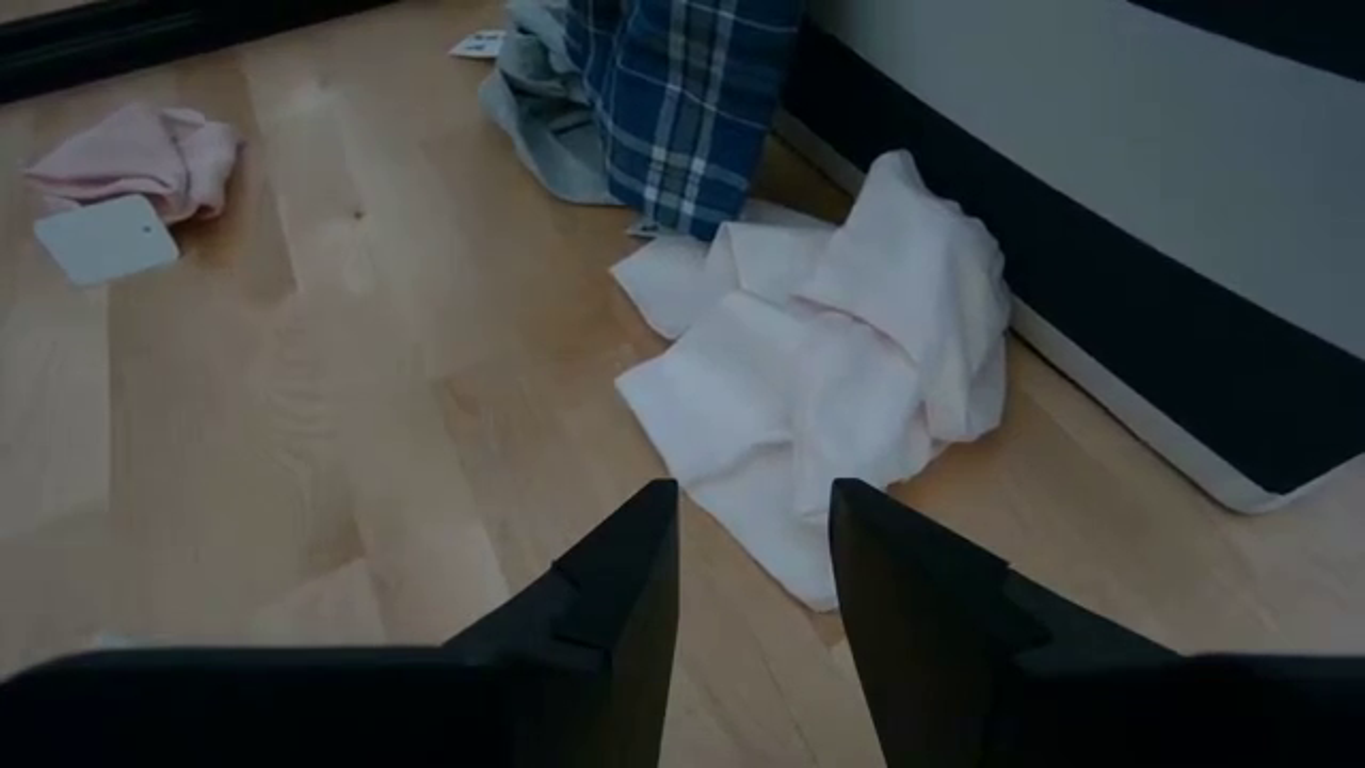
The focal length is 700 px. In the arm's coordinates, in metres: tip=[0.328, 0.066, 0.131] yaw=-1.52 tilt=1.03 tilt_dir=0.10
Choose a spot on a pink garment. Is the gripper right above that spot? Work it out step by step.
Pink garment: pixel (158, 152)
Where the gripper would land: (756, 717)
Gap right in the image ≈ -0.305 m
Gap up in the image ≈ 0.274 m
Image right, in the arm's axes = (cos(yaw), sin(yaw)) = (cos(-1.52), sin(-1.52)) = (0.051, -0.999)
Image up, in the arm's axes = (-sin(yaw), cos(yaw)) = (0.999, 0.051)
Move = gap right × image right + gap up × image up = -0.305 × (0.051, -0.999) + 0.274 × (0.999, 0.051) = (0.258, 0.319) m
Goal = tip + move = (0.328, 0.066) + (0.258, 0.319) = (0.586, 0.385) m
Distance to move = √(0.258² + 0.319²) = 0.410 m
Lined up (within 0.02 m)? 0.410 ≥ 0.02, so no
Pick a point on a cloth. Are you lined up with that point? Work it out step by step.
Cloth: pixel (826, 374)
Where the gripper would land: (756, 717)
Gap right in the image ≈ 0.029 m
Gap up in the image ≈ 0.098 m
Image right, in the arm's axes = (cos(yaw), sin(yaw)) = (cos(-1.52), sin(-1.52)) = (0.051, -0.999)
Image up, in the arm's axes = (-sin(yaw), cos(yaw)) = (0.999, 0.051)
Move = gap right × image right + gap up × image up = 0.029 × (0.051, -0.999) + 0.098 × (0.999, 0.051) = (0.099, -0.024) m
Goal = tip + move = (0.328, 0.066) + (0.099, -0.024) = (0.427, 0.042) m
Distance to move = √(0.099² + (-0.024)²) = 0.102 m
Lined up (within 0.02 m)? 0.102 ≥ 0.02, so no
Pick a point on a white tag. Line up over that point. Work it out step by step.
White tag: pixel (107, 237)
Where the gripper would land: (756, 717)
Gap right in the image ≈ -0.308 m
Gap up in the image ≈ 0.214 m
Image right, in the arm's axes = (cos(yaw), sin(yaw)) = (cos(-1.52), sin(-1.52)) = (0.051, -0.999)
Image up, in the arm's axes = (-sin(yaw), cos(yaw)) = (0.999, 0.051)
Move = gap right × image right + gap up × image up = -0.308 × (0.051, -0.999) + 0.214 × (0.999, 0.051) = (0.198, 0.319) m
Goal = tip + move = (0.328, 0.066) + (0.198, 0.319) = (0.526, 0.385) m
Distance to move = √(0.198² + 0.319²) = 0.375 m
Lined up before moving (within 0.02 m)? 0.375 ≥ 0.02, so no
